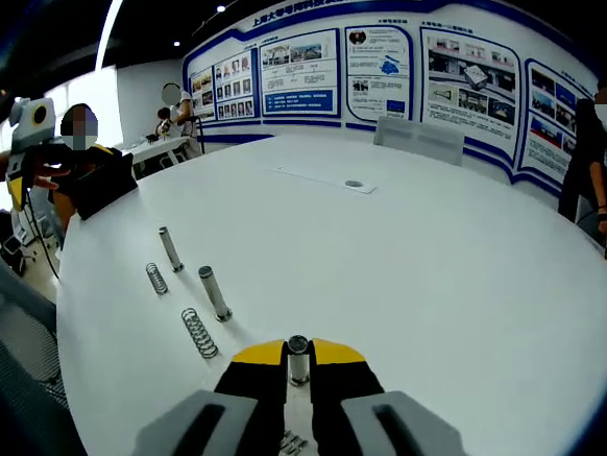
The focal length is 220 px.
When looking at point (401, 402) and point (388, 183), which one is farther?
point (388, 183)

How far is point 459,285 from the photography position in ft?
0.675

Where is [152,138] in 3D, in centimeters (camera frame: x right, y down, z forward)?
(-216.8, -133.3, 245.3)

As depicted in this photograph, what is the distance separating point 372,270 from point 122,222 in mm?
487

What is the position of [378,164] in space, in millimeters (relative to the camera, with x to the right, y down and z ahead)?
(231, -198, 636)

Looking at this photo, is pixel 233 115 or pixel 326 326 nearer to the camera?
pixel 326 326

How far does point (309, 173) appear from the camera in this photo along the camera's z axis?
0.537m

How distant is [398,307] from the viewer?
0.622 feet

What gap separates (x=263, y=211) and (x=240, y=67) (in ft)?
10.850

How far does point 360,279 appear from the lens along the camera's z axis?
226 millimetres

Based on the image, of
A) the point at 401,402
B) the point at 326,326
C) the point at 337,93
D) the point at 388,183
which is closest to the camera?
the point at 401,402

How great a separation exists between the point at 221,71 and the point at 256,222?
3.756 m

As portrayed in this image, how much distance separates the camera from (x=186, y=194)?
456 mm

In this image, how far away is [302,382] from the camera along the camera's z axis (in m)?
0.129

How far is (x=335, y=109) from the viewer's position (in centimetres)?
211.2

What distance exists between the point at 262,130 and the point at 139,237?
295.6cm

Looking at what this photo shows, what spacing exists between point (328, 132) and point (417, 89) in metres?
1.119

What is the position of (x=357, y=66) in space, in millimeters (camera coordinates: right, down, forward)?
(540, -1618, 1715)

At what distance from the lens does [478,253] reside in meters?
0.255

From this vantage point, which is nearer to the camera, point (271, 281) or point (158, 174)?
point (271, 281)

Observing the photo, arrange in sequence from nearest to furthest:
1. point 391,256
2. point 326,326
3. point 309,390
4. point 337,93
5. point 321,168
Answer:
point 309,390, point 326,326, point 391,256, point 321,168, point 337,93

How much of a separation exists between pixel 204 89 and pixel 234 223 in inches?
165.97

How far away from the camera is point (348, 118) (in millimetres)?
2079
